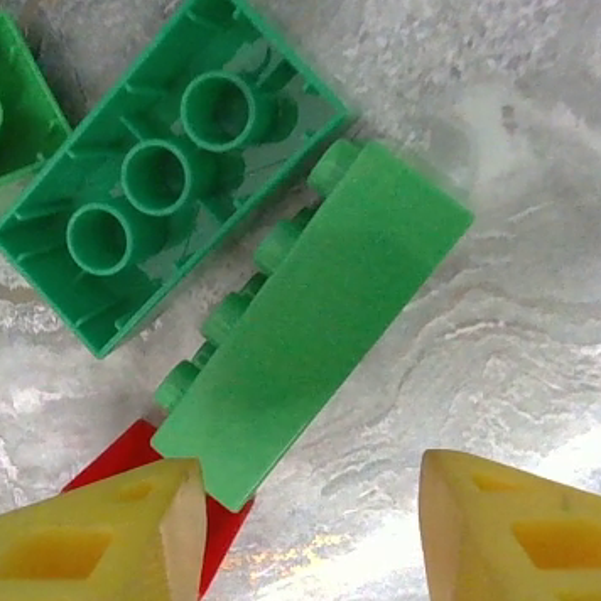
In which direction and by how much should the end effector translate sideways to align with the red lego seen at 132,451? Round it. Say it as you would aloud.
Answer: left by four centimetres
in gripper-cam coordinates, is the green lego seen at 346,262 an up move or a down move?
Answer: up
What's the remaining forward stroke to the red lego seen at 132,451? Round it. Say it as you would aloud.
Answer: three centimetres
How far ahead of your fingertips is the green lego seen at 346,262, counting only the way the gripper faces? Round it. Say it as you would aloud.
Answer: two centimetres
